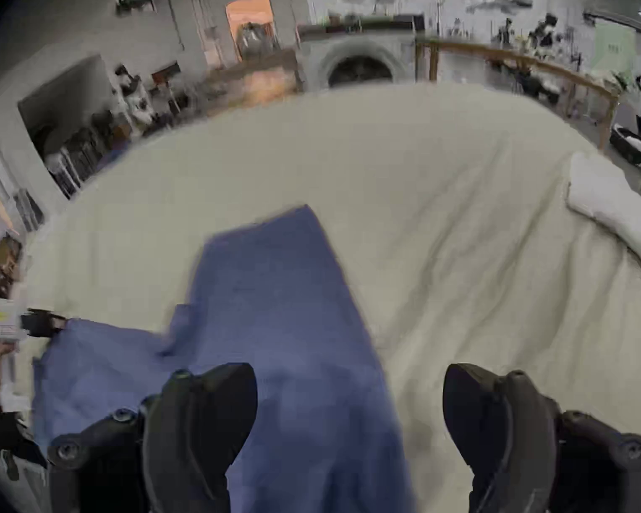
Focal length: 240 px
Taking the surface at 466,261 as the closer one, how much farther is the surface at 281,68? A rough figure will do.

approximately 93 cm

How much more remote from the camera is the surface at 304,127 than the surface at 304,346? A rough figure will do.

approximately 28 cm

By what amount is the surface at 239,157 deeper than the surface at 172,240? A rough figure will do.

approximately 12 cm

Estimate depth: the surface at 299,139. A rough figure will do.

approximately 44 cm

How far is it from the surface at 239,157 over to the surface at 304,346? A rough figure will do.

approximately 40 cm

